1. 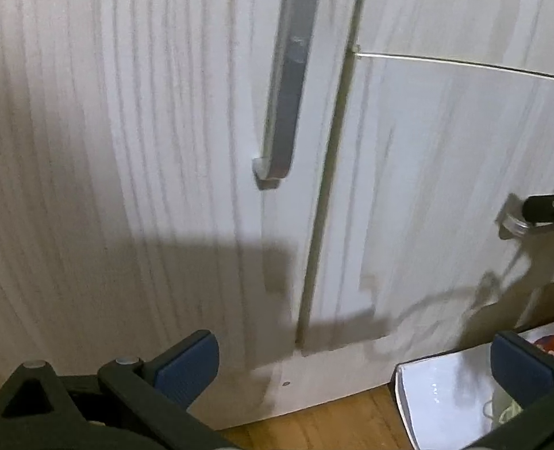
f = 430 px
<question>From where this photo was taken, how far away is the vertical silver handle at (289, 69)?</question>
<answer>Estimated at 6.3 inches.</answer>
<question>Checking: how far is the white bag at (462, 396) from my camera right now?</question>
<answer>Estimated at 16.0 inches.</answer>
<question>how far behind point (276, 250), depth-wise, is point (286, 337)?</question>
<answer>Approximately 2.5 inches.</answer>
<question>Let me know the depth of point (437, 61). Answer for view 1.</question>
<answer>Its depth is about 6.8 inches.</answer>
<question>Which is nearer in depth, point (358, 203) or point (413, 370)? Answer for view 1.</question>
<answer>Pretty sure it's point (358, 203).</answer>
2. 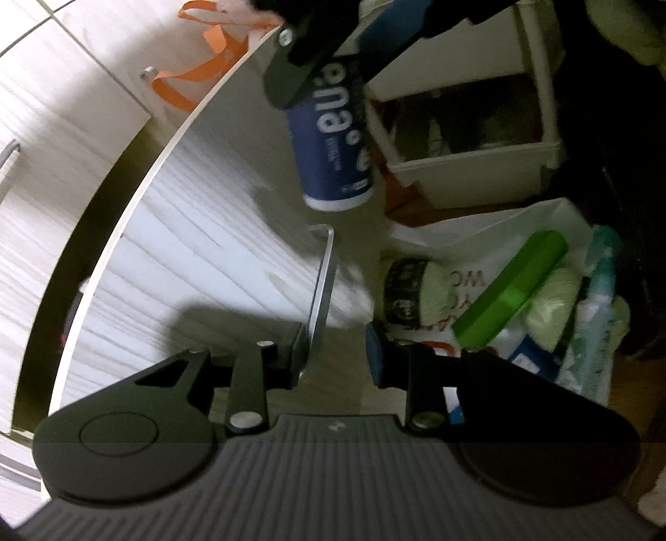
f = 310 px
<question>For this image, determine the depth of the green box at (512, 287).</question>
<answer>That's 10.3 inches.</answer>
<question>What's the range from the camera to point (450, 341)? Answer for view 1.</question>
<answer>About 16.2 inches from the camera.</answer>
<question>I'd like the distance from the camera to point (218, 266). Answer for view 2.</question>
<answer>5.1 inches, roughly.</answer>
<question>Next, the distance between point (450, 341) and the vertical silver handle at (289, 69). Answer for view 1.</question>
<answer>It comes to 14.1 inches.</answer>
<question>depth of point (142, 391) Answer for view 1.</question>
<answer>Looks like 3.3 inches.</answer>
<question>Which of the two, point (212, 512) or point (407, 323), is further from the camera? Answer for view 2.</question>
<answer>That's point (407, 323).</answer>
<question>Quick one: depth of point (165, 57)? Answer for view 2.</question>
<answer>10.6 inches or so.</answer>
